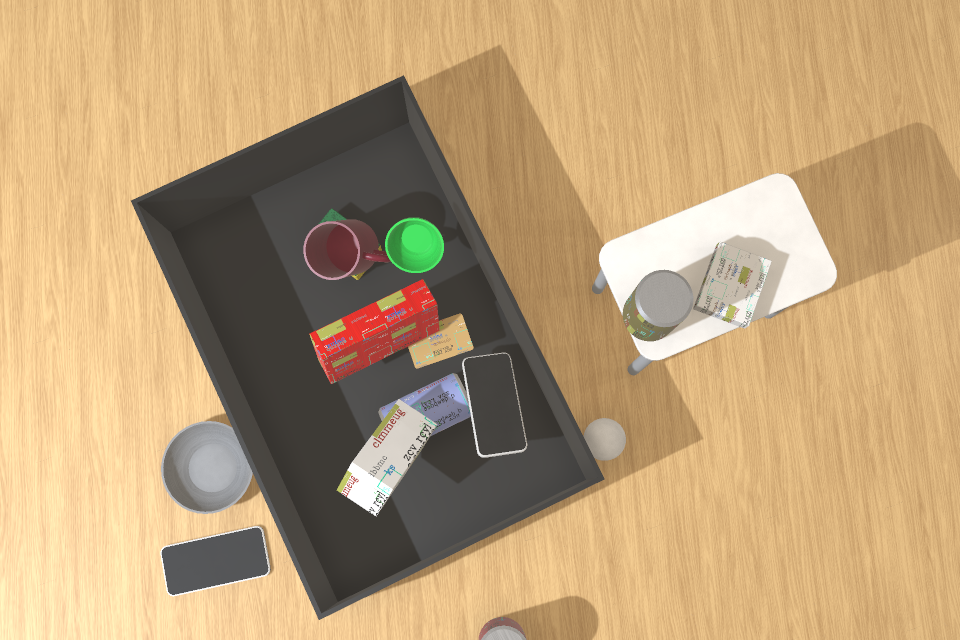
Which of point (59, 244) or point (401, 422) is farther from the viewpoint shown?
point (59, 244)

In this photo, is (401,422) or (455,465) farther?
(455,465)

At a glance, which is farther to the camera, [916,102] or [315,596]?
[916,102]

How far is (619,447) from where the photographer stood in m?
1.570

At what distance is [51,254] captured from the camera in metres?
1.664

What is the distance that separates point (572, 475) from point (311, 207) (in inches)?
21.48

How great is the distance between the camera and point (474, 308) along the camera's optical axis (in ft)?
5.407

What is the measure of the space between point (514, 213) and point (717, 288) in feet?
1.309

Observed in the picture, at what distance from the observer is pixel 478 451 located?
1533mm

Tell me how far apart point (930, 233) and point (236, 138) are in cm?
103.7

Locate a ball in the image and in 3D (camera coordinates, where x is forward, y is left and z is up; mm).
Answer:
(605,439), at (1561, -173, -165)

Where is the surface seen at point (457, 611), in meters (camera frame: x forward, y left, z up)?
(1.583, 0.031, -0.407)

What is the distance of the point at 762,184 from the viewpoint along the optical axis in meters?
1.424

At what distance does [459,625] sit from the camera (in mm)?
1579

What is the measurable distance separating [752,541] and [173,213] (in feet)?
3.078

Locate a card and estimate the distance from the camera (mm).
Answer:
(442, 342), 1581 mm

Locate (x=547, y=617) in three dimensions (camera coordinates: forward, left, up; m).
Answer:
(1.581, -0.094, -0.415)

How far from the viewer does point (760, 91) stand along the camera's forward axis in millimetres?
1704

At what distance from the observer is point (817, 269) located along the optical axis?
4.614 ft
